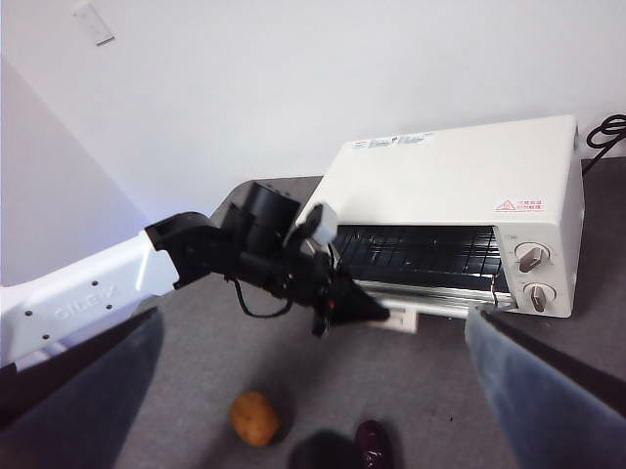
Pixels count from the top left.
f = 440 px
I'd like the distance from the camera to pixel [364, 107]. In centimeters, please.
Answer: 93.1cm
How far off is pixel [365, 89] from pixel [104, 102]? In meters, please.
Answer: 0.833m
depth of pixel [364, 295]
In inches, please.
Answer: 20.0in
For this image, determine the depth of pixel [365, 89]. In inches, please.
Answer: 35.3in
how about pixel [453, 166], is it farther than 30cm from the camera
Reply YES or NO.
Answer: YES
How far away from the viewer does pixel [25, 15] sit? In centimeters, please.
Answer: 116.6cm
